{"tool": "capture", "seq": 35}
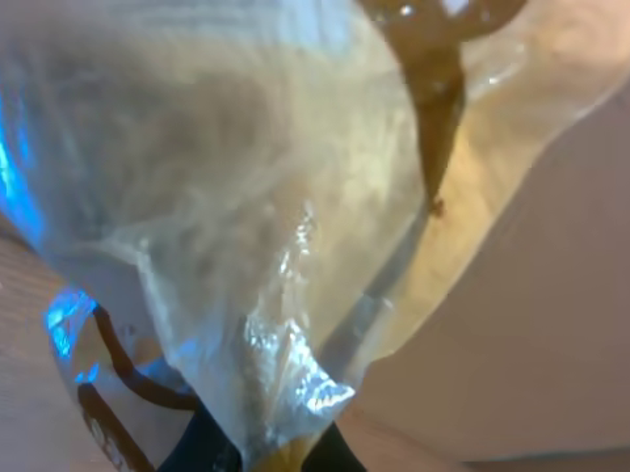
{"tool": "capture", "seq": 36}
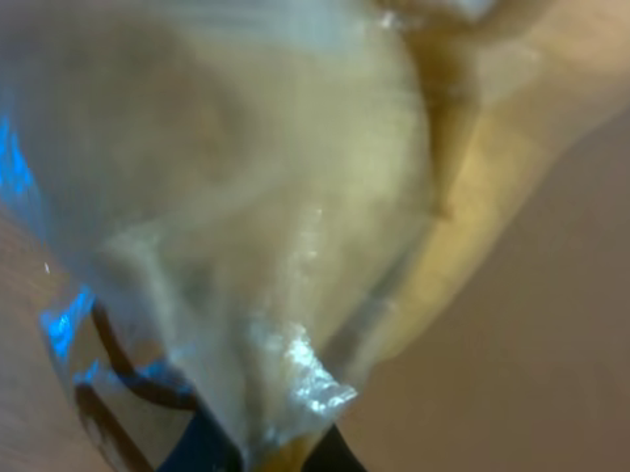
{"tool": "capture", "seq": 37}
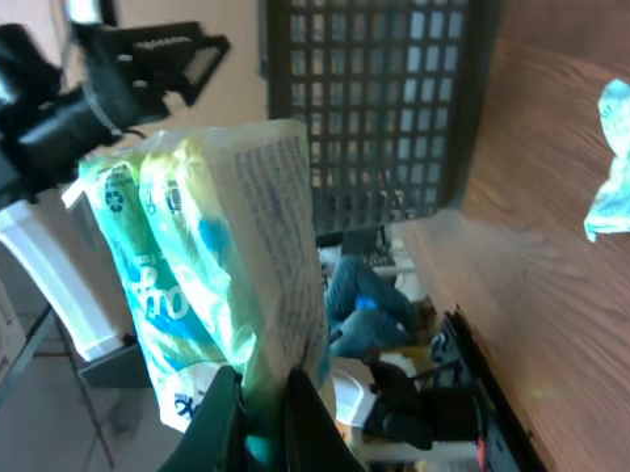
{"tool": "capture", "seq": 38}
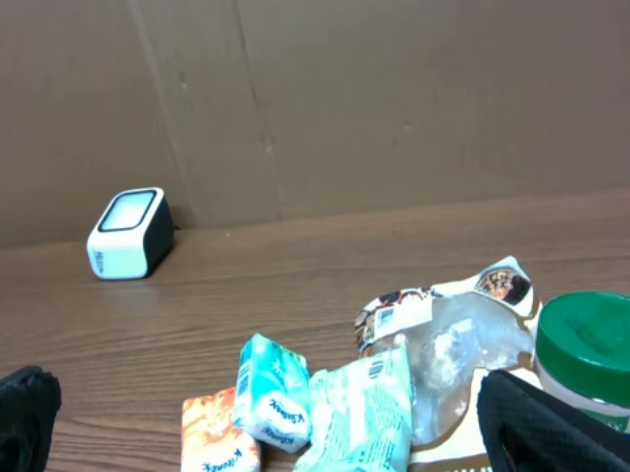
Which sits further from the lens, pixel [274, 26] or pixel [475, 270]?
pixel [274, 26]

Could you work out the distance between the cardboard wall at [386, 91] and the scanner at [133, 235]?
approx. 38.1 centimetres

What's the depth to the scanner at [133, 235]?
approx. 54.3 centimetres

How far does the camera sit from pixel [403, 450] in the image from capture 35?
approx. 55.8 centimetres

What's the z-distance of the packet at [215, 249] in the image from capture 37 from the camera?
approx. 8.0 centimetres

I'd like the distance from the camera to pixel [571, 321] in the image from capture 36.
approx. 41.8 centimetres

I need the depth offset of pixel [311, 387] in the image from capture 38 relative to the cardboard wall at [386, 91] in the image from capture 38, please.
approx. -25.0 centimetres

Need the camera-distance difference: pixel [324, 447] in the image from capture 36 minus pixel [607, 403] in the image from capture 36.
approx. -36.5 centimetres

